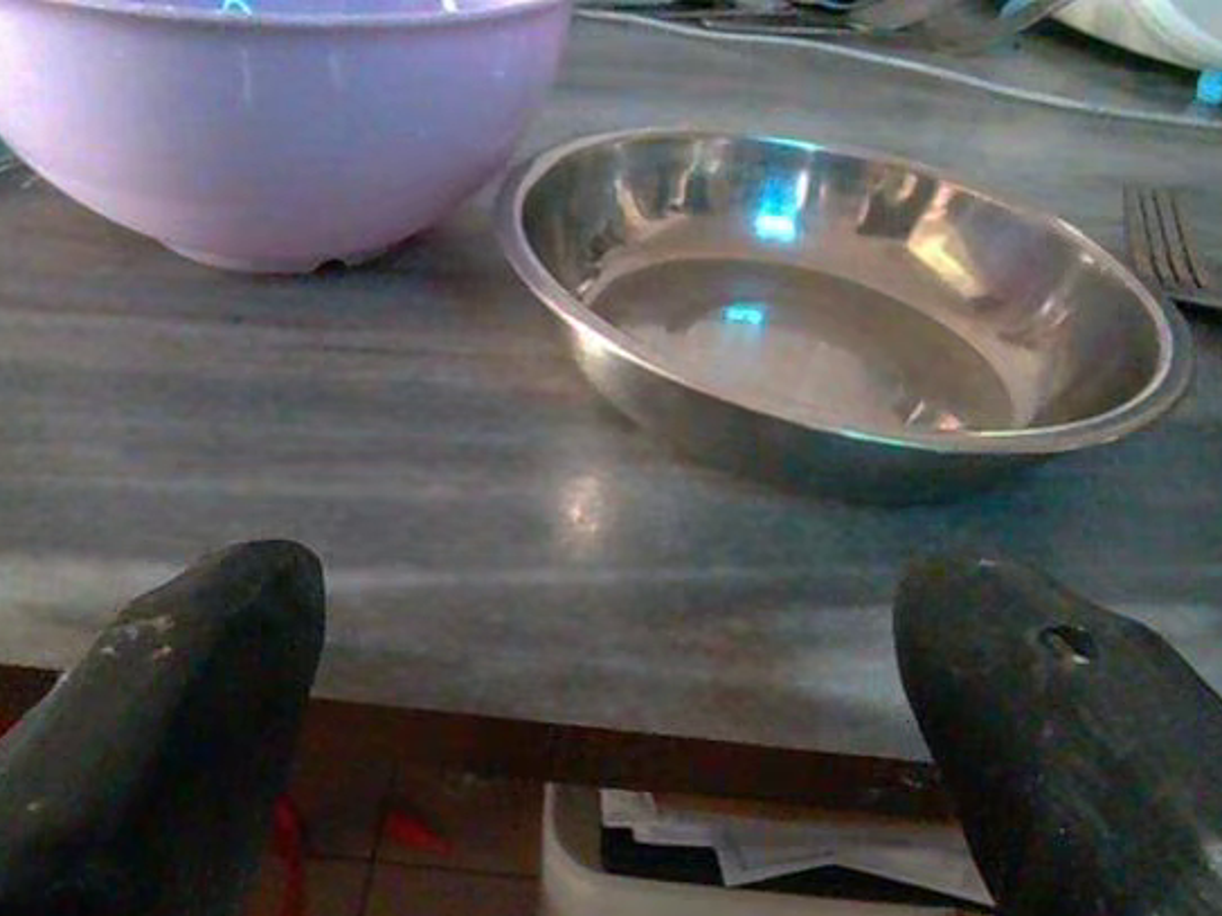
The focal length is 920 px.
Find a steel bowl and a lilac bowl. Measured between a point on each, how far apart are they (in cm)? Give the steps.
Steel bowl: pixel (831, 320), depth ≈ 24.0 cm
Lilac bowl: pixel (282, 136), depth ≈ 17.6 cm
Gap in the image plane ≈ 12.6 cm
Depth gap = 24.0 - 17.6 = 6.4 cm
Straight-line distance = √(gap in the image plane² + depth gap²) = √(12.6² + 6.4²) = 14.1 cm
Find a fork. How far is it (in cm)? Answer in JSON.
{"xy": [1162, 248], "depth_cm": 29.4}
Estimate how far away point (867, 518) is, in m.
0.182
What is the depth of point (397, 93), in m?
0.178
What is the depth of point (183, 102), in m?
0.166
